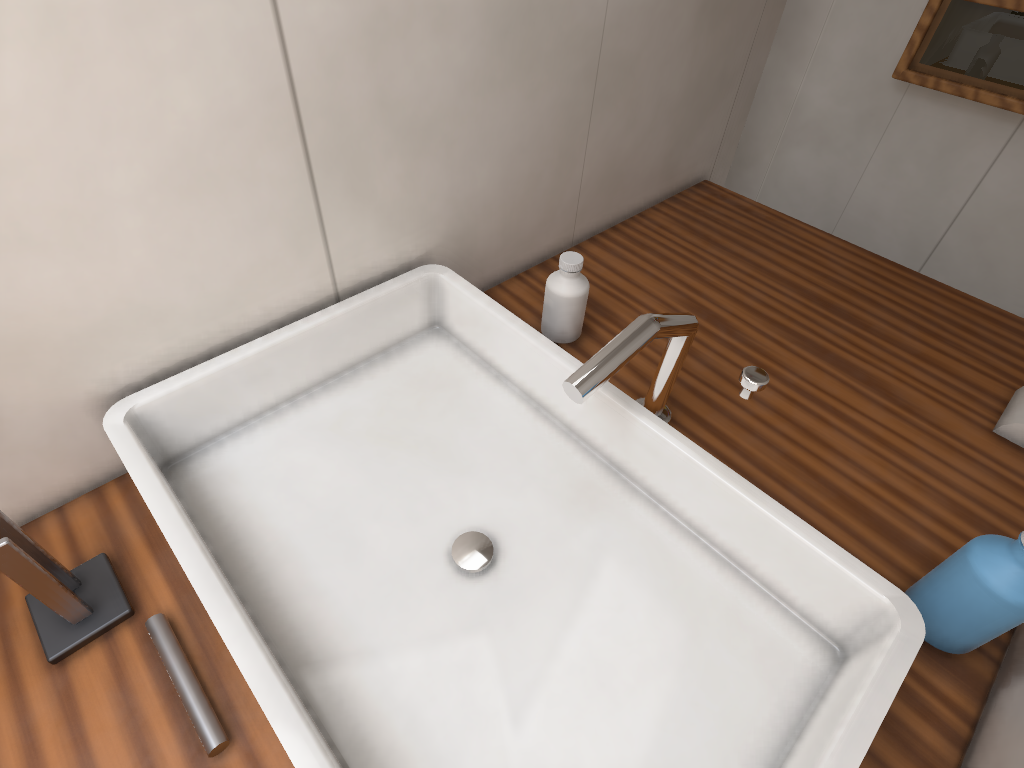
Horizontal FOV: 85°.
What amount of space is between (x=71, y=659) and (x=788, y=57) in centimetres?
229.4

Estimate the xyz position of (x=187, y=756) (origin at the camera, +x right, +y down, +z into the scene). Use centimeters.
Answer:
(-34.3, 39.3, 59.0)

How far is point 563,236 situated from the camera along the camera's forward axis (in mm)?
1281

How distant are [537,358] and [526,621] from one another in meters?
0.38

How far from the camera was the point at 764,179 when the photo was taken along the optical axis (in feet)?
6.75

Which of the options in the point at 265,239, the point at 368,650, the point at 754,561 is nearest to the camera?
the point at 368,650

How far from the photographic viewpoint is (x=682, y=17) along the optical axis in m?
1.14

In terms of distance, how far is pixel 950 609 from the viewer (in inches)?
26.17

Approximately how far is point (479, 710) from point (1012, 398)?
1095 millimetres

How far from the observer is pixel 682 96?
4.262ft

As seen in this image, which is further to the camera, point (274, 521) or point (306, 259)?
point (306, 259)

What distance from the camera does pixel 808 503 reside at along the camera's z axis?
851 mm

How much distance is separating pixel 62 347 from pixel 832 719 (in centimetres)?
94.9

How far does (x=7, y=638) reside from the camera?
26.01 inches

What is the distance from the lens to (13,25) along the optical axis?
501 millimetres

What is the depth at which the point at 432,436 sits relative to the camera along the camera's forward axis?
884 millimetres

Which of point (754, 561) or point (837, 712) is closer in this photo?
point (837, 712)

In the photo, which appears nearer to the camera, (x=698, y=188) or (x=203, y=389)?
(x=203, y=389)

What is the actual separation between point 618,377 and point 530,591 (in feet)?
1.46

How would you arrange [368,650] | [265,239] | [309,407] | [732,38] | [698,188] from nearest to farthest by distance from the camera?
[368,650], [265,239], [309,407], [732,38], [698,188]

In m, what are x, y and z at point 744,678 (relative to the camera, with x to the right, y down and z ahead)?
(0.274, 0.347, 0.658)

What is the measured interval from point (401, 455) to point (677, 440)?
0.41 m

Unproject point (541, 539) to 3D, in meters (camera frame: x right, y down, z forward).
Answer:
(0.041, 0.214, 0.769)
